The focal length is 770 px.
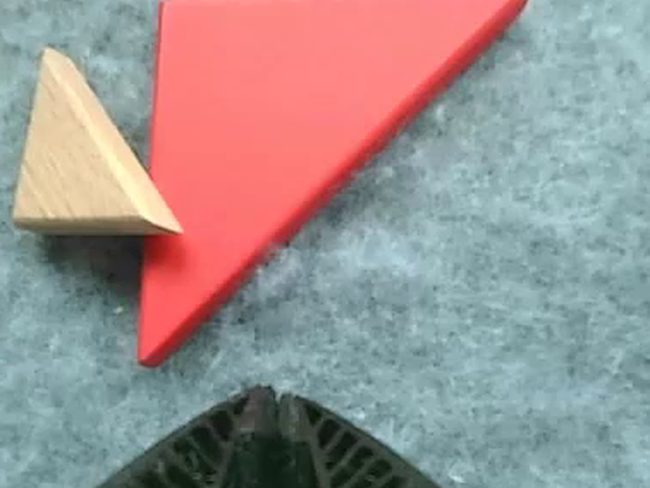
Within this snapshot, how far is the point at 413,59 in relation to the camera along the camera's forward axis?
0.447 feet

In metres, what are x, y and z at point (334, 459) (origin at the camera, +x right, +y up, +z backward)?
(0.001, -0.031, -0.109)

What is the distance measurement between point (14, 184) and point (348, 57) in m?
0.07

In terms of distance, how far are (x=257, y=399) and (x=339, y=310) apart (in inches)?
1.07

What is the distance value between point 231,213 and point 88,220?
25mm

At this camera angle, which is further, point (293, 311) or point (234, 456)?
point (293, 311)

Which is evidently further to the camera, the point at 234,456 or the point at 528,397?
the point at 528,397

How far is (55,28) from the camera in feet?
0.50

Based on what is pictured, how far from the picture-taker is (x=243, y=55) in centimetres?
13.9

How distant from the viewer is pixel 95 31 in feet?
0.49

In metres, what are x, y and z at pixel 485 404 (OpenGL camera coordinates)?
(0.028, -0.028, -0.134)

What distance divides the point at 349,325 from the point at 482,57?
56mm

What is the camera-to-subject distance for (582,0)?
14.7 centimetres

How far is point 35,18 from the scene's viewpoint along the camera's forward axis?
0.15 meters

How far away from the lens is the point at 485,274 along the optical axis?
0.14 metres

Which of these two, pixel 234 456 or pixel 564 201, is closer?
pixel 234 456

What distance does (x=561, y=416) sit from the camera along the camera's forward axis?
133 mm

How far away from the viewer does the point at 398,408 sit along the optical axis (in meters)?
0.13

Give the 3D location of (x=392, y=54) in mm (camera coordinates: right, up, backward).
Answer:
(12, 33, -137)
